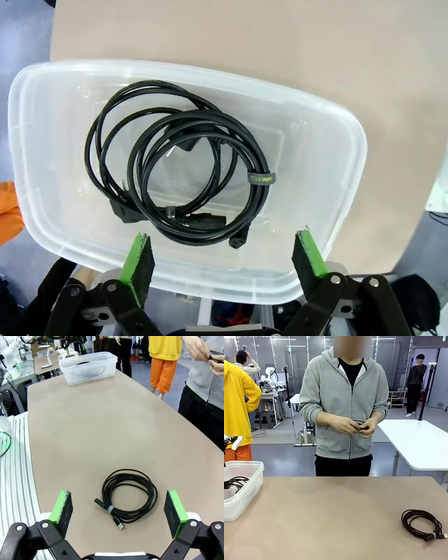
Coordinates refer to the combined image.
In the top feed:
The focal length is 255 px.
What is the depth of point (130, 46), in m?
0.264
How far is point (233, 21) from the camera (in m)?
0.250
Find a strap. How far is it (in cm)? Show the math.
Location: (260, 177)
Endpoints: (248, 179), (275, 179)
Apparent span = 275 − 248 = 27 px
Real span ≈ 2.9 cm
Distance = focal length × real span / apparent span = 255 × 2.9 / 27 = 27.4 cm
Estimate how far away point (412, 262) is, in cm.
147.4
